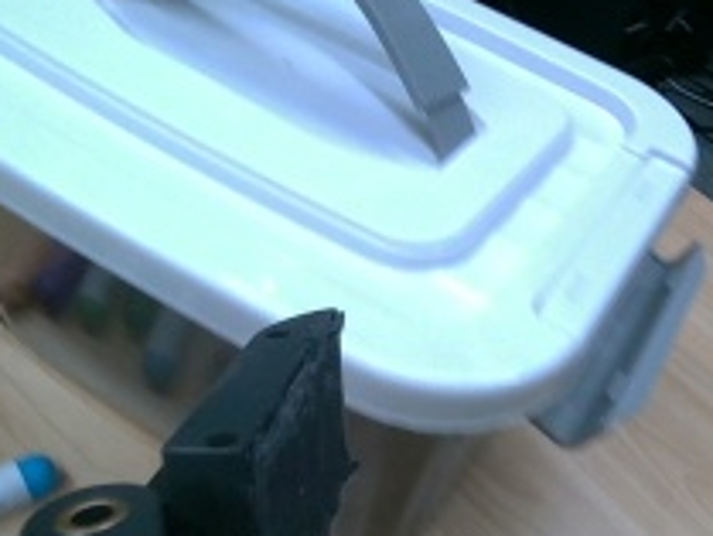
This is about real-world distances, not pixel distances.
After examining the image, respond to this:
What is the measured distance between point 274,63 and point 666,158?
125mm

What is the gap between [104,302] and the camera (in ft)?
0.774

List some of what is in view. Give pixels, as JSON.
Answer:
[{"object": "latch", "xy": [619, 349]}]

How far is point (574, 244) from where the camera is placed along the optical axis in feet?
0.632

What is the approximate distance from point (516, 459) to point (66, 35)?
0.698ft

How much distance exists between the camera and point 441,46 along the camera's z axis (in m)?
0.216

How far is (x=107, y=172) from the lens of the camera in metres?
0.191

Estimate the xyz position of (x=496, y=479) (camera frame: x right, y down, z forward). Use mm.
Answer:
(55, 84, 285)

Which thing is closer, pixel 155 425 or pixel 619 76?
pixel 619 76

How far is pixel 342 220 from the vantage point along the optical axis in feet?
0.614

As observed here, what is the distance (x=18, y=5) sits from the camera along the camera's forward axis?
23.8 centimetres

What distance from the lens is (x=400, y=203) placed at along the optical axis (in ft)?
0.634

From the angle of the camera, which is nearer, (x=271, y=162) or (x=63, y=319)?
(x=271, y=162)

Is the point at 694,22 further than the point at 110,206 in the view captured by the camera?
Yes

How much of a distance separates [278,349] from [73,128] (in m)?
0.141

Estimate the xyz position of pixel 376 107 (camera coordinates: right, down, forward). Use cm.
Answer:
(0.7, -4.7, 22.4)

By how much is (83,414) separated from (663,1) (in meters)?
1.815

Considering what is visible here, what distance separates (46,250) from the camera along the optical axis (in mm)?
239
